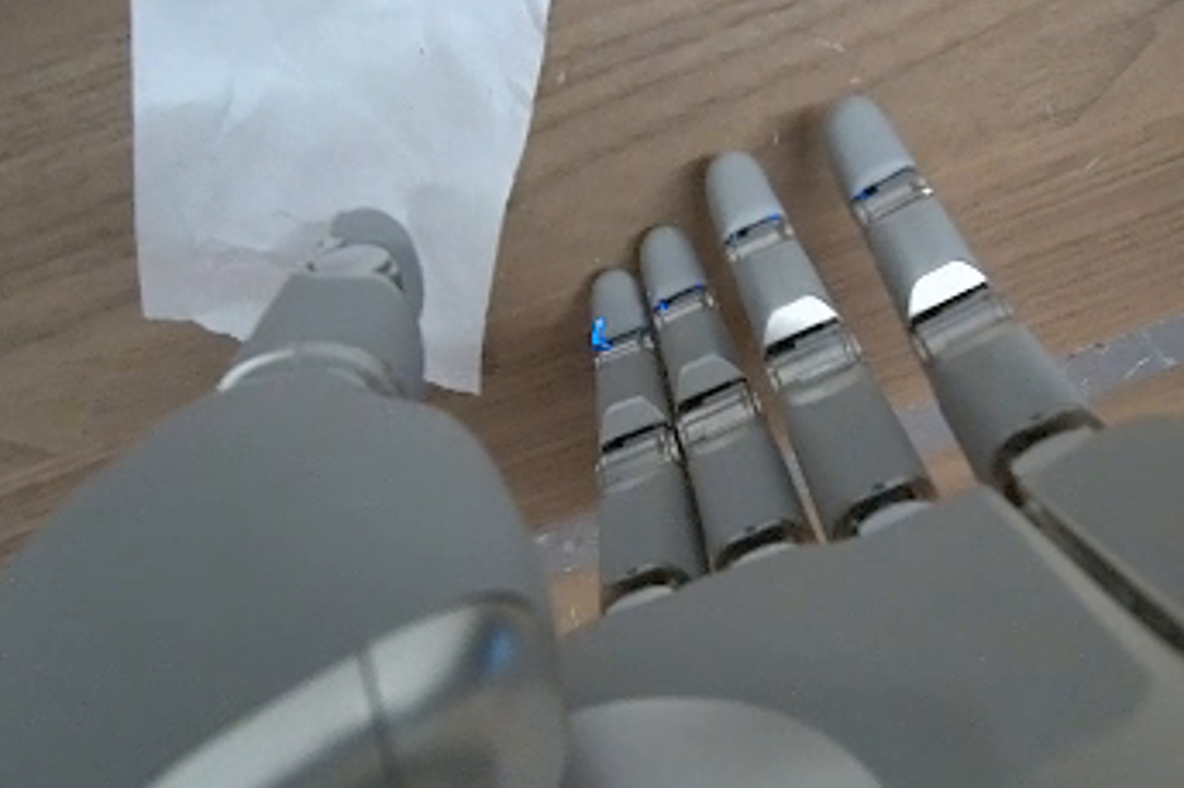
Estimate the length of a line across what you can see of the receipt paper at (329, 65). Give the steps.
Real size ≈ 8.1 cm
Edge pixels: (132, 65), (542, 65)
Apparent size = 542 - 132 = 410 px
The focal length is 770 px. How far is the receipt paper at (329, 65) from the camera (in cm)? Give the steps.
Distance from the camera = focal length * real size / apparent size = 770 * 8.1 / 410 = 15.2 cm
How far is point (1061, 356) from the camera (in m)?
0.225
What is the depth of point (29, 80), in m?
0.153
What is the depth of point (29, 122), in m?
0.156
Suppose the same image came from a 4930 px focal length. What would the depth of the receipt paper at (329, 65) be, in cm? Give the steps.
Distance from the camera = focal length * real size / apparent size = 4930 * 8.1 / 410 = 97.4 cm
